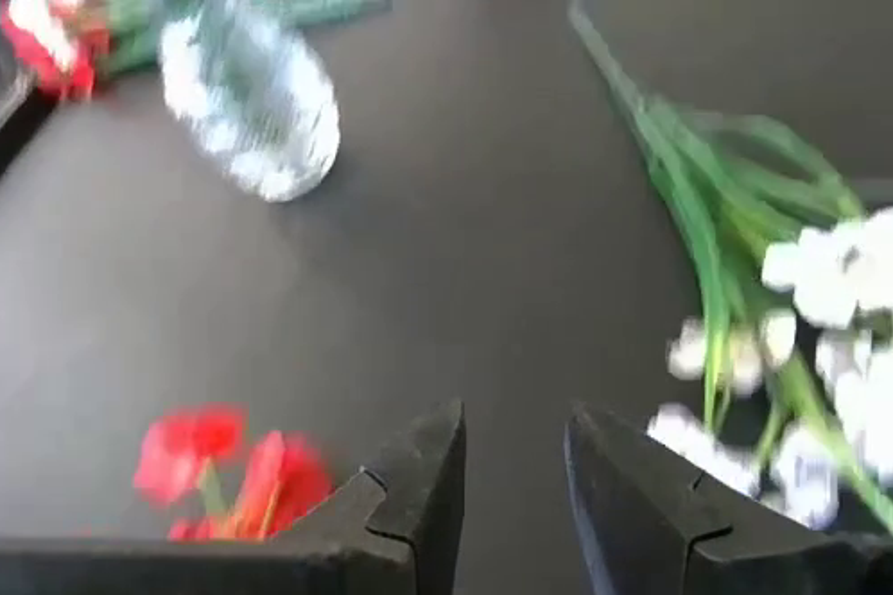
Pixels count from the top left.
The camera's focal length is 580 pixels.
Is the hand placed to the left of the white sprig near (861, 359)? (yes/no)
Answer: yes
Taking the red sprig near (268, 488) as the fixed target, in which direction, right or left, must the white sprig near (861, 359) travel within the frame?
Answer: left
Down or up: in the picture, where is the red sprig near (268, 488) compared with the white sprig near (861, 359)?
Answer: down
